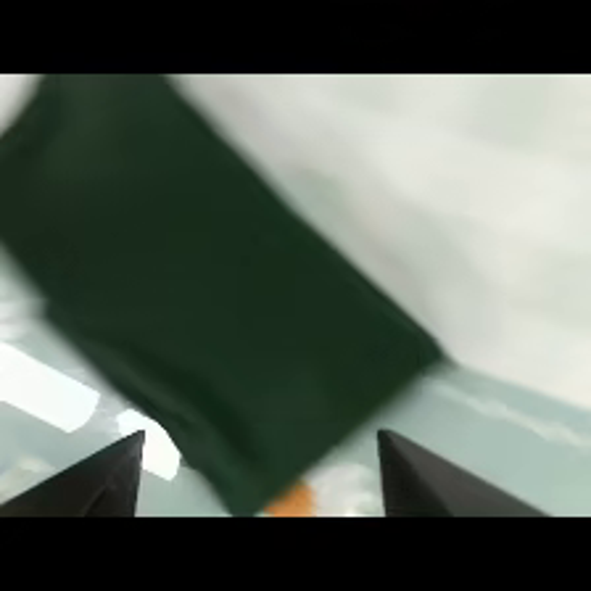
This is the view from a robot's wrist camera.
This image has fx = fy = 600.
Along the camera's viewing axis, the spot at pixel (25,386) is 506 mm out.
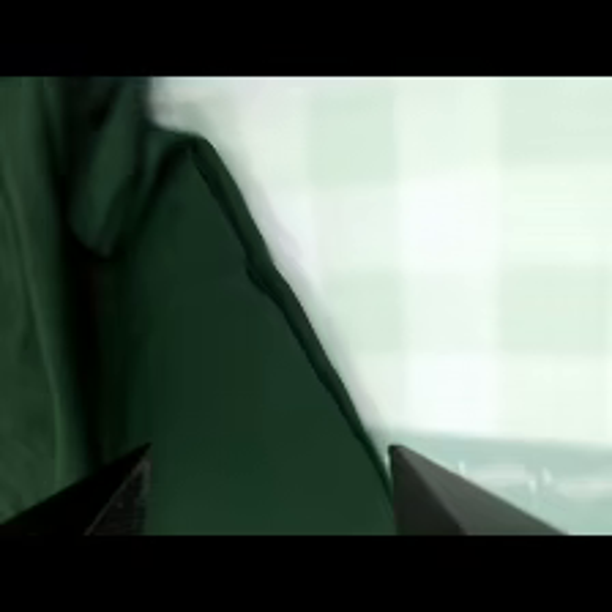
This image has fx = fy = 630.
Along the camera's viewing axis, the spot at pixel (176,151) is 311 mm out.
